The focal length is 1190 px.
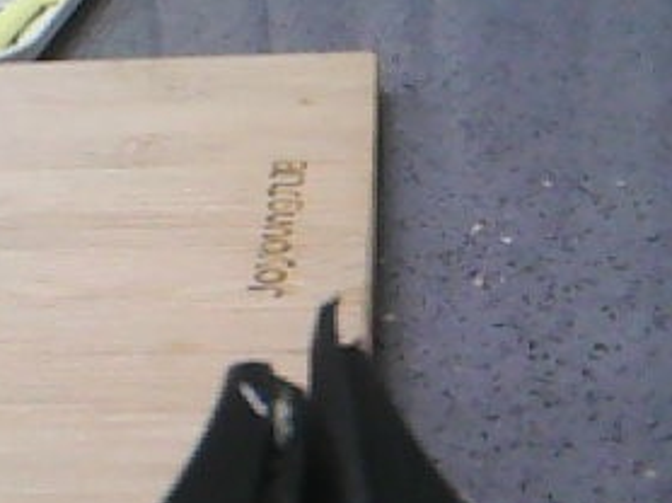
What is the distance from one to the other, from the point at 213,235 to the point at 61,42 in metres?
0.214

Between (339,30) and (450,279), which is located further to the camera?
(339,30)

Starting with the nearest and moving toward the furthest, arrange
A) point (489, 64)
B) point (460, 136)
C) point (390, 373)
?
1. point (390, 373)
2. point (460, 136)
3. point (489, 64)

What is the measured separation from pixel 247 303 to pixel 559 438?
0.073 meters

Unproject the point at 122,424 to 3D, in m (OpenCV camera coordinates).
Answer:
(-0.042, 0.034, 0.238)

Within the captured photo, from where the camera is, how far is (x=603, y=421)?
0.260m

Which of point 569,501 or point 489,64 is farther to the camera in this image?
point 489,64

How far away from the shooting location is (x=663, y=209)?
339mm

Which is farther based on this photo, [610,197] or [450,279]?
[610,197]

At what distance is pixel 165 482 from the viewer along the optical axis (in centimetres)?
22.4

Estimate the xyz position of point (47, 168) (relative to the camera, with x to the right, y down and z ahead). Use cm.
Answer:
(-8.3, -2.4, 34.0)

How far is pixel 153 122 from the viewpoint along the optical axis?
0.363 m

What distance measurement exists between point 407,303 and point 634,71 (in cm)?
17.2

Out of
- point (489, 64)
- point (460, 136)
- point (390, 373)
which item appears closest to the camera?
point (390, 373)

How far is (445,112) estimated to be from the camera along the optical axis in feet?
1.320

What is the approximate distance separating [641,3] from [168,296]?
0.291 meters

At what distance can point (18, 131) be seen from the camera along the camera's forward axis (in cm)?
36.3

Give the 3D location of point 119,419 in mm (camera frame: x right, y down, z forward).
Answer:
(-43, 33, 240)

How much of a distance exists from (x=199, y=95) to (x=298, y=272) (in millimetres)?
116

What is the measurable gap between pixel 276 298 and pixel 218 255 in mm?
25

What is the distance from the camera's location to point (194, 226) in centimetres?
30.6

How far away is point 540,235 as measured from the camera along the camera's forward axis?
0.328 meters

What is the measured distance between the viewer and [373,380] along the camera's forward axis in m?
0.109
